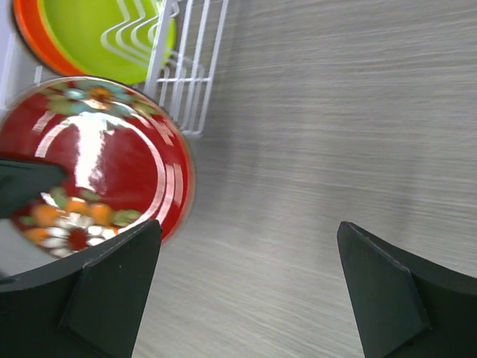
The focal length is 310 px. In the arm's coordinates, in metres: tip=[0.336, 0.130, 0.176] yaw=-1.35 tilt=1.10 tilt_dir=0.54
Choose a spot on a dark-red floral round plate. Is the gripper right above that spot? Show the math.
Dark-red floral round plate: pixel (121, 149)
Where the gripper would land: (339, 229)
Error right in the picture ≈ -0.142 m
Error up in the picture ≈ 0.064 m
Picture right, in the arm's axes = (cos(yaw), sin(yaw)) = (cos(-1.35), sin(-1.35)) = (0.219, -0.976)
Picture up, in the arm's axes = (-sin(yaw), cos(yaw)) = (0.976, 0.219)
Move = error right * picture right + error up * picture up = -0.142 * (0.219, -0.976) + 0.064 * (0.976, 0.219) = (0.031, 0.153) m
New position = tip + move = (0.336, 0.130) + (0.031, 0.153) = (0.367, 0.283) m
Length of the move = sqrt(0.031^2 + 0.153^2) = 0.156 m
Lined up (within 0.02 m)? 0.156 >= 0.02, so no
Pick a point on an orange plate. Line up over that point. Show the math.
Orange plate: pixel (27, 15)
Where the gripper would land: (339, 229)
Error right in the picture ≈ -0.301 m
Error up in the picture ≈ 0.235 m
Picture right, in the arm's axes = (cos(yaw), sin(yaw)) = (cos(-1.35), sin(-1.35)) = (0.219, -0.976)
Picture up, in the arm's axes = (-sin(yaw), cos(yaw)) = (0.976, 0.219)
Move = error right * picture right + error up * picture up = -0.301 * (0.219, -0.976) + 0.235 * (0.976, 0.219) = (0.163, 0.345) m
New position = tip + move = (0.336, 0.130) + (0.163, 0.345) = (0.499, 0.475) m
Length of the move = sqrt(0.163^2 + 0.345^2) = 0.382 m
Lined up to begin with (within 0.02 m)? 0.382 >= 0.02, so no
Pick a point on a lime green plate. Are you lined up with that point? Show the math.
Lime green plate: pixel (76, 24)
Where the gripper would land: (339, 229)
Error right in the picture ≈ -0.251 m
Error up in the picture ≈ 0.223 m
Picture right, in the arm's axes = (cos(yaw), sin(yaw)) = (cos(-1.35), sin(-1.35)) = (0.219, -0.976)
Picture up, in the arm's axes = (-sin(yaw), cos(yaw)) = (0.976, 0.219)
Move = error right * picture right + error up * picture up = -0.251 * (0.219, -0.976) + 0.223 * (0.976, 0.219) = (0.163, 0.294) m
New position = tip + move = (0.336, 0.130) + (0.163, 0.294) = (0.499, 0.424) m
Length of the move = sqrt(0.163^2 + 0.294^2) = 0.336 m
Lined up (within 0.02 m)? 0.336 >= 0.02, so no
